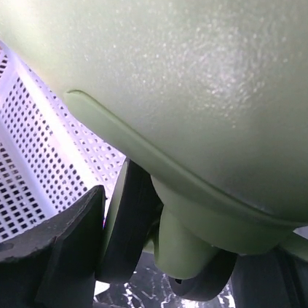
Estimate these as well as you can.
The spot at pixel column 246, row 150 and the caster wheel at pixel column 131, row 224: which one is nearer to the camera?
The spot at pixel column 246, row 150
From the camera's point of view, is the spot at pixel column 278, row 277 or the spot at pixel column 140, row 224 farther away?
The spot at pixel column 140, row 224
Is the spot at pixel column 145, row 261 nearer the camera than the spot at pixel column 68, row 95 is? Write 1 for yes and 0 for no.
0
